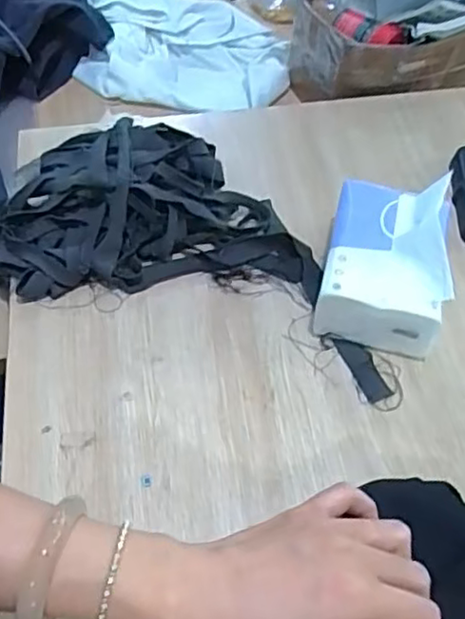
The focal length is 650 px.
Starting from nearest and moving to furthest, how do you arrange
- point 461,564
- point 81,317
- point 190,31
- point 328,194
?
point 461,564, point 81,317, point 328,194, point 190,31

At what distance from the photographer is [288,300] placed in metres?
0.518

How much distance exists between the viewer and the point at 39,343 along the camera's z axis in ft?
1.622

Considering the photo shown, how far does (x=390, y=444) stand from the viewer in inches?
17.94

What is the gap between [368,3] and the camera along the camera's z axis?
72.6cm

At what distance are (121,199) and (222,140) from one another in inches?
5.33

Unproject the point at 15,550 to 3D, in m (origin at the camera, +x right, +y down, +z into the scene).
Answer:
(-0.103, 0.115, 0.303)

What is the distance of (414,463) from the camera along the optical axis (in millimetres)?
448

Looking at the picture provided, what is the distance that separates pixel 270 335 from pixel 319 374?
0.158 feet

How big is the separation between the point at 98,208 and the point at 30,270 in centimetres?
7.4

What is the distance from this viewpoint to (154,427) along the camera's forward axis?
17.99 inches

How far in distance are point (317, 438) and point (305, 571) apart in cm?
15.5

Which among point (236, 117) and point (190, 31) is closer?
point (236, 117)

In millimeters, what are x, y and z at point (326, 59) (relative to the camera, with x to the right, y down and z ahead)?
(96, -258, 673)

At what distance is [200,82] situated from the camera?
74.6 centimetres

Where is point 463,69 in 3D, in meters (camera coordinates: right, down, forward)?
(0.248, -0.259, 0.714)

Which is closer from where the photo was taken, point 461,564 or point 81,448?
point 461,564

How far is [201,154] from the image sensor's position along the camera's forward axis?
0.546 metres

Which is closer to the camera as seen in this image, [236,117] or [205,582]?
[205,582]

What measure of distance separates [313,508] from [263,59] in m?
0.542

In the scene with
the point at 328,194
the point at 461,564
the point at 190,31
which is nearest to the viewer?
the point at 461,564

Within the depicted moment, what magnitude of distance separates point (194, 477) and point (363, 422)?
0.126 metres

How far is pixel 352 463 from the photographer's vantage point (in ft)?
1.470
